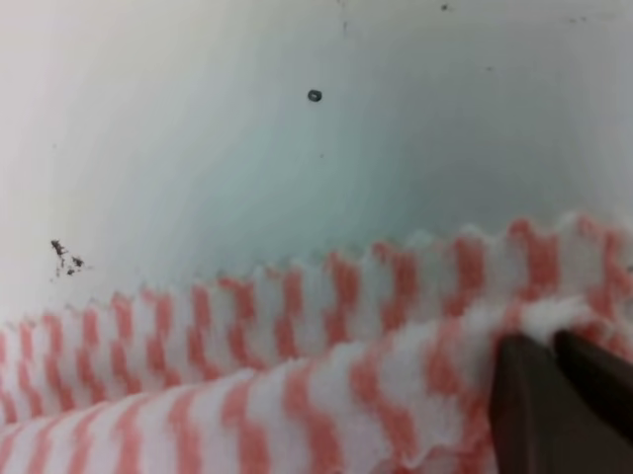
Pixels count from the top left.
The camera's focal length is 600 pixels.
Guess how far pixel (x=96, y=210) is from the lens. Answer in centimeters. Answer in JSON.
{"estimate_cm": 18.6}
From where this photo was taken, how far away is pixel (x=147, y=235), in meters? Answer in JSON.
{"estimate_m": 0.177}
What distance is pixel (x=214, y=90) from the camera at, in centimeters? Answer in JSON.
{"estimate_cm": 16.5}
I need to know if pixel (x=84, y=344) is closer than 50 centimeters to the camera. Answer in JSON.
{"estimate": true}
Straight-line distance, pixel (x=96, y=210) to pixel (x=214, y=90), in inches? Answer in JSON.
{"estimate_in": 2.2}
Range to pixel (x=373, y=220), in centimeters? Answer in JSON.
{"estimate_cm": 14.5}
